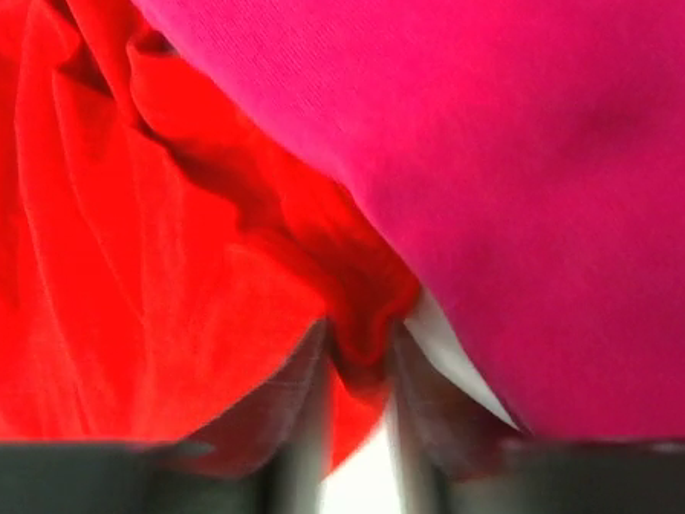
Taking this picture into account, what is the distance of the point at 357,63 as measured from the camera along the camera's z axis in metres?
0.095

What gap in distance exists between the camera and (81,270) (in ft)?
0.858

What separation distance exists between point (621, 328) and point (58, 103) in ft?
0.785

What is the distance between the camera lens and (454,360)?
0.143 meters

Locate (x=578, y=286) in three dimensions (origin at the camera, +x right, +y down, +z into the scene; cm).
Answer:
(2.9, 0.4, 7.1)

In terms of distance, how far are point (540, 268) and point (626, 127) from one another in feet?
0.066

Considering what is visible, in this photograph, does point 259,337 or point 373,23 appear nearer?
point 373,23

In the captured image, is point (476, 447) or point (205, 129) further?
point (205, 129)

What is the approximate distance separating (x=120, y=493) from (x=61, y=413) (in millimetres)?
358

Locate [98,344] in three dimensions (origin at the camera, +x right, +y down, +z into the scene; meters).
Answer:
(-0.105, 0.038, 0.262)

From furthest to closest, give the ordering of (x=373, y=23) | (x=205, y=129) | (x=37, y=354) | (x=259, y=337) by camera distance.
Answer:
(x=37, y=354) → (x=205, y=129) → (x=259, y=337) → (x=373, y=23)

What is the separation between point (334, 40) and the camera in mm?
98

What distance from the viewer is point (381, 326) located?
151 millimetres

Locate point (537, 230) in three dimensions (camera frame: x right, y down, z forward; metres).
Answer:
(0.026, -0.004, 0.079)

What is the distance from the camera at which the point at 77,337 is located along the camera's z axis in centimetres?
26.3

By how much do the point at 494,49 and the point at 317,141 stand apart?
3.4 cm

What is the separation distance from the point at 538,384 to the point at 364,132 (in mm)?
46

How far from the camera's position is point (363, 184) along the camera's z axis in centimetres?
9.7

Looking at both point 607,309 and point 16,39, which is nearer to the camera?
point 607,309

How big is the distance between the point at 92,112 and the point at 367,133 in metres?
0.184

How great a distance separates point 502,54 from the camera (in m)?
0.079

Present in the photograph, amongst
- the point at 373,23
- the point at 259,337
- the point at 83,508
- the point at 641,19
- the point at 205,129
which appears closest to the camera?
the point at 83,508

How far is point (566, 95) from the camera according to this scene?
74 millimetres
